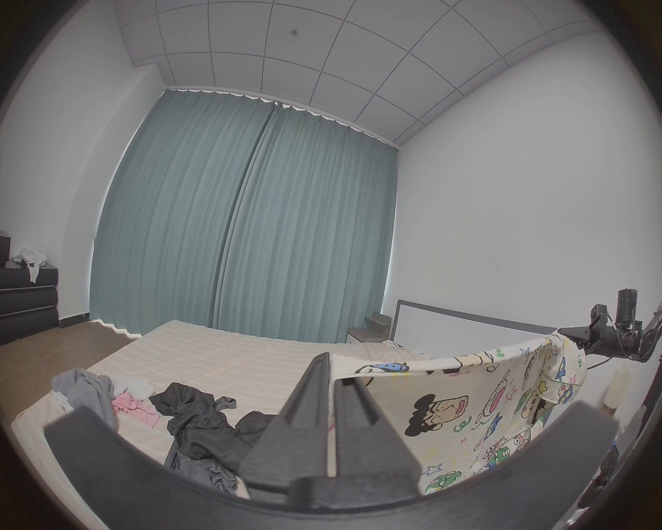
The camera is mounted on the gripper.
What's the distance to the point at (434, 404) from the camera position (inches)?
3 inches
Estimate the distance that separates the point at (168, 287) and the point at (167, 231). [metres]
0.53 metres
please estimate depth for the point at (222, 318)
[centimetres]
146 centimetres
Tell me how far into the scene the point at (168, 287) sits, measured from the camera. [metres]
1.31 metres
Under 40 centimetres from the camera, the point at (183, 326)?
nope
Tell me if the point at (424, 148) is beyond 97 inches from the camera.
nope
